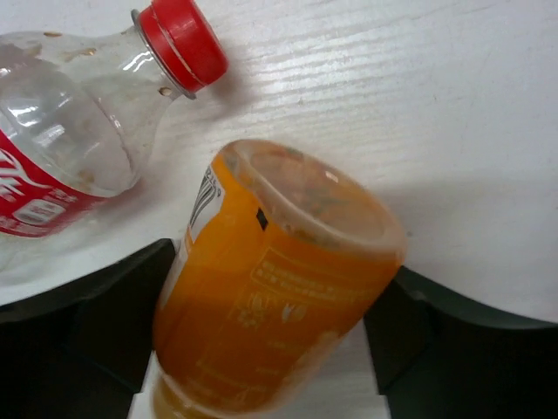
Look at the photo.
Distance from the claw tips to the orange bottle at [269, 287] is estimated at 6 cm.
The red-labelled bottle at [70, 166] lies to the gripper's left.
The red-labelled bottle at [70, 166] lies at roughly 11 cm from the camera.
